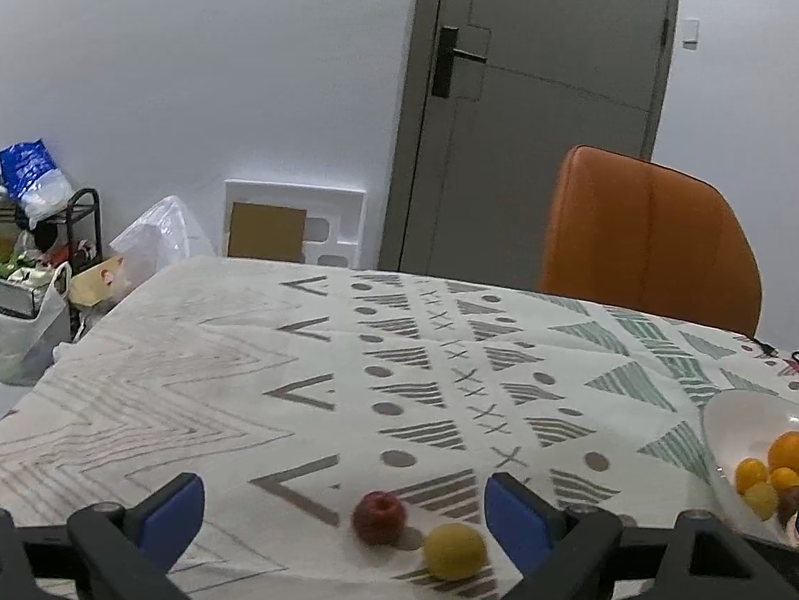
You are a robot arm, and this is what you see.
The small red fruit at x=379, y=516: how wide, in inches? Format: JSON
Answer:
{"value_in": 1.0}
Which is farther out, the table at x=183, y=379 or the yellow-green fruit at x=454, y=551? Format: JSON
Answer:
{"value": "table"}
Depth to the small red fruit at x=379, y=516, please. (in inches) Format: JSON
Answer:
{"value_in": 8.7}
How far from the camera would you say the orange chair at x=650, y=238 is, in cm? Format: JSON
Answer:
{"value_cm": 74.2}
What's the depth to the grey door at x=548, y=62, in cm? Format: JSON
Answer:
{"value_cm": 138.4}
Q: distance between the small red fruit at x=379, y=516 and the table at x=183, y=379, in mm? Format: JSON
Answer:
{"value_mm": 161}
